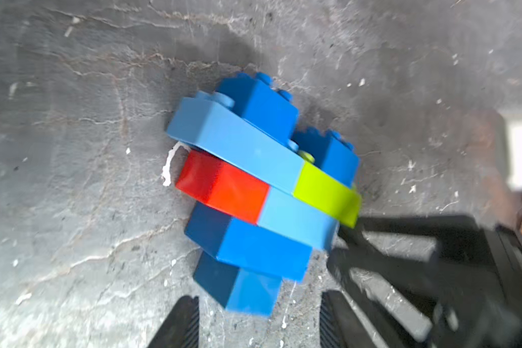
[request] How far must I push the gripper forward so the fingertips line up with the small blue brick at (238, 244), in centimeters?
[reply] 5.5
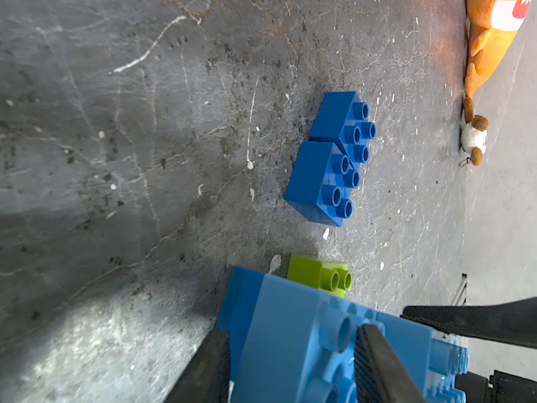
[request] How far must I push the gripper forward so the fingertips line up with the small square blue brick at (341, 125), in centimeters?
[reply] 10.8
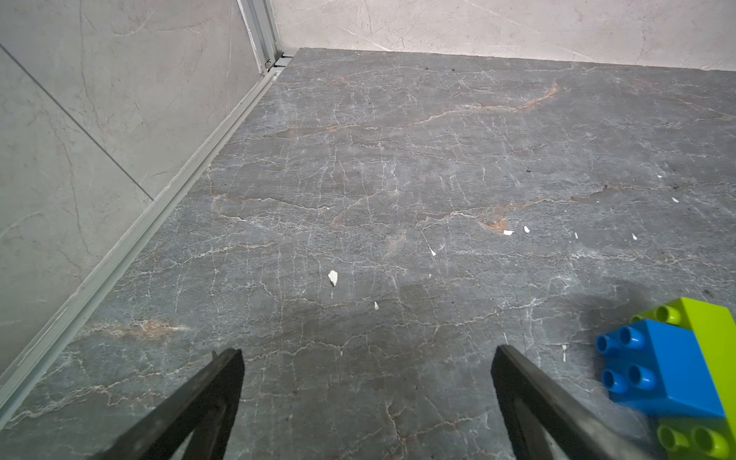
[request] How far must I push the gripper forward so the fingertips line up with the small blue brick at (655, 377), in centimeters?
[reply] 0.8
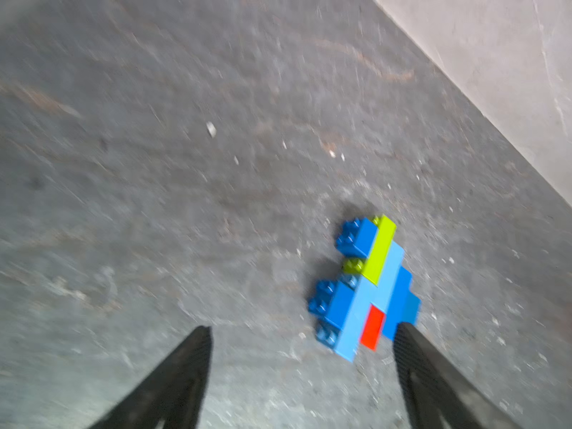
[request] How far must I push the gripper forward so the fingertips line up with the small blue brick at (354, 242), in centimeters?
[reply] 12.1
